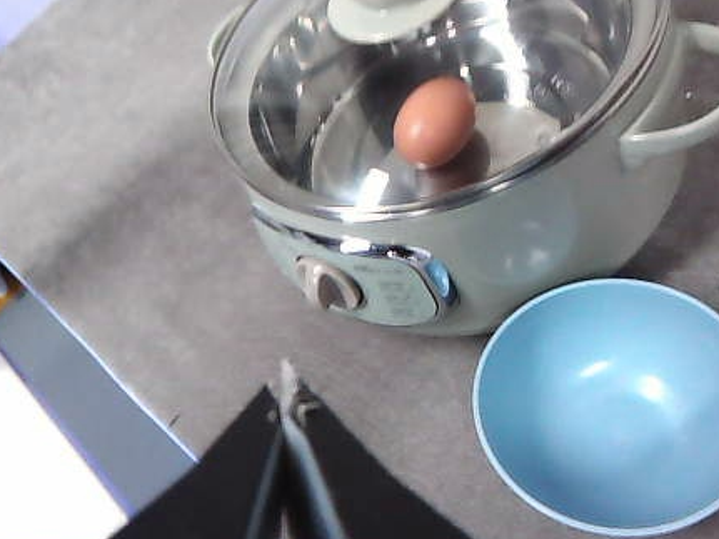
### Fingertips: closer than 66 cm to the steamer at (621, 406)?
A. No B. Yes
B.

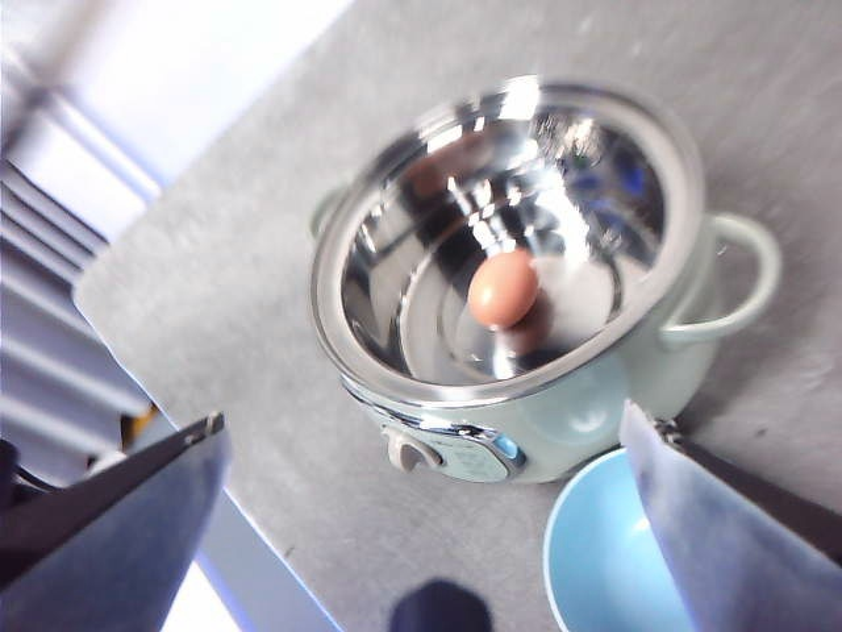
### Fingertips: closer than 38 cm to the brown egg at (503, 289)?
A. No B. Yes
B.

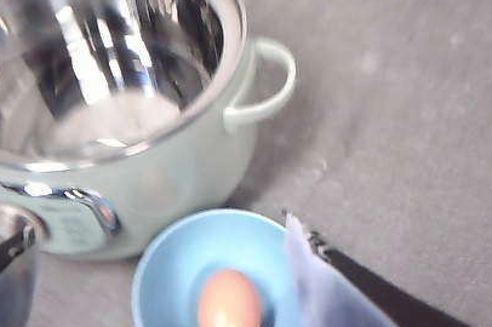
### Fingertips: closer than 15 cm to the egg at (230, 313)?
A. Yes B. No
B.

